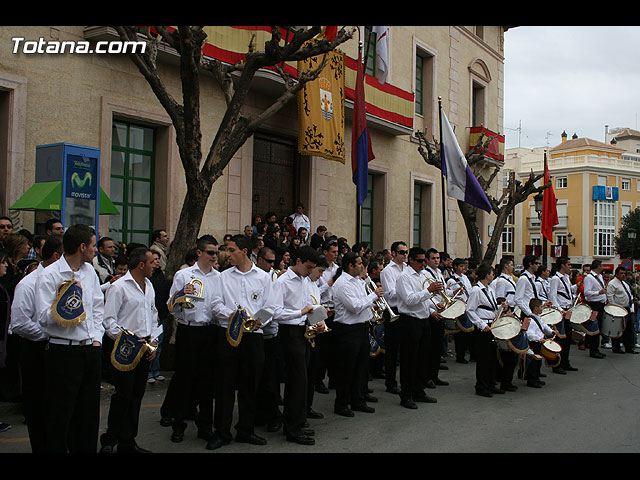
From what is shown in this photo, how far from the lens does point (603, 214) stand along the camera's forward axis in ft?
202

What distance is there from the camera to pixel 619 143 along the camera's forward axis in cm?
7825

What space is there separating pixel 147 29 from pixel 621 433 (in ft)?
30.3

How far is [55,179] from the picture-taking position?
1002cm

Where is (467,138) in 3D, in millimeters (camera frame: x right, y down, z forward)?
(5982, -4117, 25062)

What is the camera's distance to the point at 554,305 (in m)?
12.5

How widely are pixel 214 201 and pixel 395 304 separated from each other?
6501 millimetres

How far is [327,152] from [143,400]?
941 centimetres

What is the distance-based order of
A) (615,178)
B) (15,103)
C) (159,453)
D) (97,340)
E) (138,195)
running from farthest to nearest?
(615,178), (138,195), (15,103), (159,453), (97,340)

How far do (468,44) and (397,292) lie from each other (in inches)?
776

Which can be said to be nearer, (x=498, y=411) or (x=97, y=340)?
(x=97, y=340)

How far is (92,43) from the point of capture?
39.1ft

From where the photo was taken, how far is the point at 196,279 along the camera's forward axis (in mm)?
6672

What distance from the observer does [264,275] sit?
22.0 feet

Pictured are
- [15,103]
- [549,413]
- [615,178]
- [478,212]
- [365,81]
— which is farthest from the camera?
[615,178]

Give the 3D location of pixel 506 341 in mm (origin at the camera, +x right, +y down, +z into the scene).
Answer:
(2874, 1564, 9523)

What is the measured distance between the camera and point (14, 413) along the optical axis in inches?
296

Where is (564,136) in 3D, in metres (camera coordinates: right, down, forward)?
(31.16, -13.19, 78.75)

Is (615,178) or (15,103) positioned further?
(615,178)

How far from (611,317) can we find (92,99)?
11874 millimetres

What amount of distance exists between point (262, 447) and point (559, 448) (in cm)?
315

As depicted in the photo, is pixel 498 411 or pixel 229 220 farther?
pixel 229 220

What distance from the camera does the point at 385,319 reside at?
382 inches
